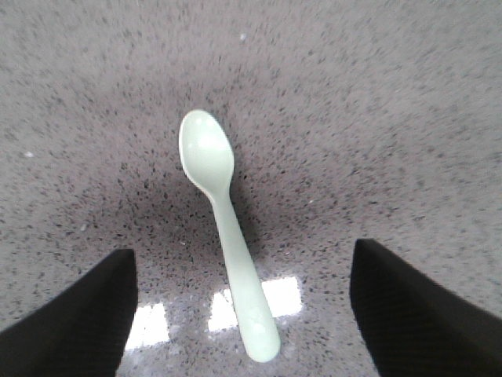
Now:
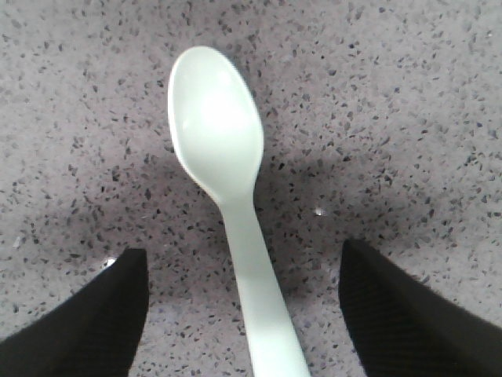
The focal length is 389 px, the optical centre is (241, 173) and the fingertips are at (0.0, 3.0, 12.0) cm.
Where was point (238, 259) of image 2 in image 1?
[222, 230]
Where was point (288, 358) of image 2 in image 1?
[255, 294]
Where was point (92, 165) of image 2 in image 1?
[132, 179]
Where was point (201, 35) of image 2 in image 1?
[196, 105]
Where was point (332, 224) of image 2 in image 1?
[278, 211]
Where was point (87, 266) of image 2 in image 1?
[127, 241]
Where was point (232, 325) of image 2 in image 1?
[219, 277]
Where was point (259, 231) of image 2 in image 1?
[234, 214]
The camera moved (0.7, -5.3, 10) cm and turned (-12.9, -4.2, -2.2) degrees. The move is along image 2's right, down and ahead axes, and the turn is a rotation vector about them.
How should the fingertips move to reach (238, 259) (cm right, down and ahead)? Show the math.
Same point in image 1: (222, 230)
Lens distortion: small
With the camera's turn undone = (222, 230) rotated by (12.9, 4.2, 2.2) degrees = (250, 142)
Parallax in y = 142 - 259 = -117 px
Pixels from centre = 142 - 173 = -31 px
Depth = (focal length · move down - pixels from centre · move ahead) / parallax = (389 · (-5.3) - (-31) · 10) / (-117) = (-2061.7 - (-310)) / (-117) = -1751.7 / (-117) = 15.0 cm
Right of the camera = (x - centre x) · depth / focal length = (238 - 241) · 15.0 / 389 = -0.1 cm
Down from the camera = (y - centre y) · depth / focal length = (259 - 173) · 15.0 / 389 = 3.3 cm
Offset = (right, down, depth) - fingertips = (-0.1, 3.3, 15.0) - (0.0, 3.0, 12.0) = (-0.1, 0.3, 3.0) cm
Is that point where the fingertips would close? no
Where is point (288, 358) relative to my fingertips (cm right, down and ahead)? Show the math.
Same point in image 1: (255, 294)
Lens distortion: small
With the camera's turn undone = (255, 294) rotated by (12.9, 4.2, 2.2) degrees = (280, 204)
Parallax in y = 204 - 358 = -154 px
Pixels from centre = 204 - 173 = 31 px
Depth = (focal length · move down - pixels from centre · move ahead) / parallax = (389 · (-5.3) - 31 · 10) / (-154) = (-2061.7 - 310) / (-154) = -2371.7 / (-154) = 15.4 cm
Right of the camera = (x - centre x) · depth / focal length = (288 - 241) · 15.4 / 389 = 1.9 cm
Down from the camera = (y - centre y) · depth / focal length = (358 - 173) · 15.4 / 389 = 7.3 cm
Offset = (right, down, depth) - fingertips = (1.9, 7.3, 15.4) - (0.0, 3.0, 12.0) = (1.9, 4.3, 3.4) cm
Is that point where the fingertips would close? no
